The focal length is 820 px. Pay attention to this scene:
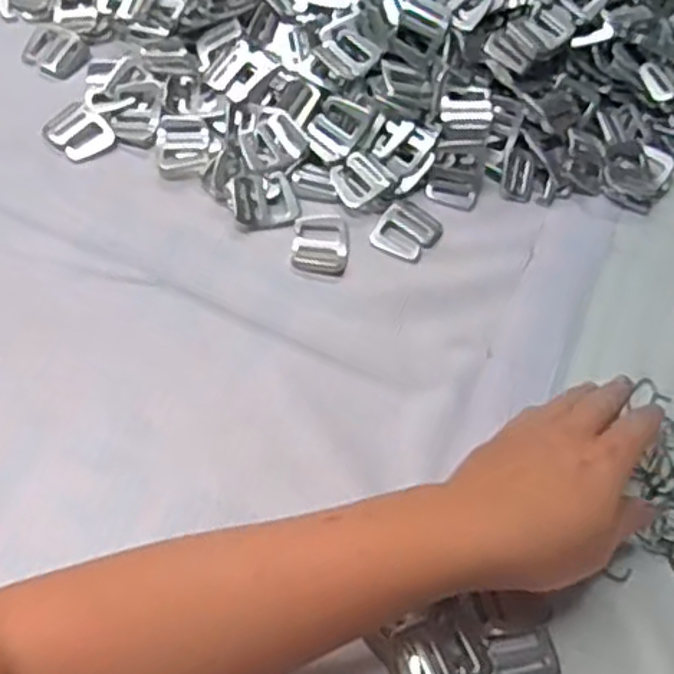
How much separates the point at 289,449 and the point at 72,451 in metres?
0.120

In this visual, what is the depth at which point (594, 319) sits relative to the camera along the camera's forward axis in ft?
1.746

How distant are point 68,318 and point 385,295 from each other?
19.5cm

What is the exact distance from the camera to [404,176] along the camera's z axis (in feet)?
1.821

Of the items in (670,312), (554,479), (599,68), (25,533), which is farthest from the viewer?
(599,68)

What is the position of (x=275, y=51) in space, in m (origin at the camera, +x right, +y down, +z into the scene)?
(-0.044, -0.204, 0.570)

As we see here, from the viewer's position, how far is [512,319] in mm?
523

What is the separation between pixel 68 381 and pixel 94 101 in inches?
8.33

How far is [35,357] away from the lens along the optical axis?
466 mm

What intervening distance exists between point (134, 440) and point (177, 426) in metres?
0.025

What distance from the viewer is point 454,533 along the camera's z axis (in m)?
0.355

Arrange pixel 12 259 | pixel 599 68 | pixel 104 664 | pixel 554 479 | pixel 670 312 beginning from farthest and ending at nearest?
pixel 599 68, pixel 670 312, pixel 12 259, pixel 554 479, pixel 104 664

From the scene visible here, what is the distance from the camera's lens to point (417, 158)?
0.554 m

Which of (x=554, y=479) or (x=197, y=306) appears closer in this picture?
(x=554, y=479)

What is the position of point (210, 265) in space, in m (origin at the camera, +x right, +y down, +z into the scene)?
(-0.080, -0.046, 0.512)

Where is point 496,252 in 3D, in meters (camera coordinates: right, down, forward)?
(0.106, -0.057, 0.546)

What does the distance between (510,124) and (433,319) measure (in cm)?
16.3

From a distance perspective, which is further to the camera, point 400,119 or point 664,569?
point 400,119

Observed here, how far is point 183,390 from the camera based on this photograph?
0.473 meters

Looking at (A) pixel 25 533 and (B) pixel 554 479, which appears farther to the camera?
(A) pixel 25 533

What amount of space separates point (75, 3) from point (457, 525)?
477 mm

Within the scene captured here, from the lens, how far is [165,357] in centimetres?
47.9

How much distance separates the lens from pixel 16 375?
0.460 m
